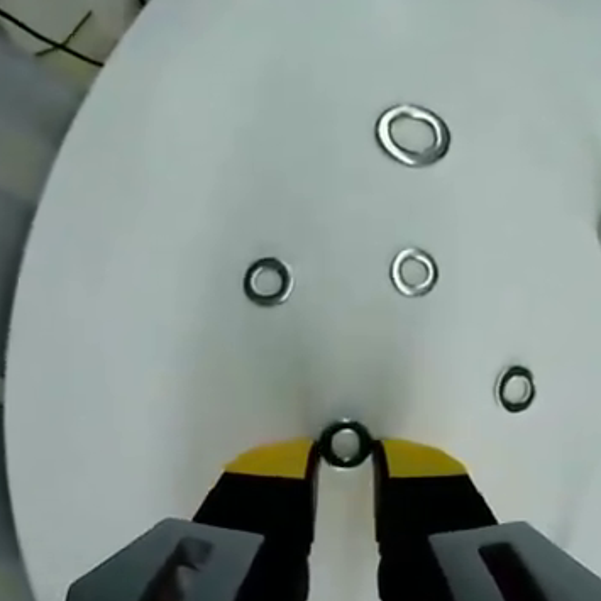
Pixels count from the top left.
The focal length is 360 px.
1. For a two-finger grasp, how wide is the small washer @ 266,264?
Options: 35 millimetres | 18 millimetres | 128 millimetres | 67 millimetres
18 millimetres
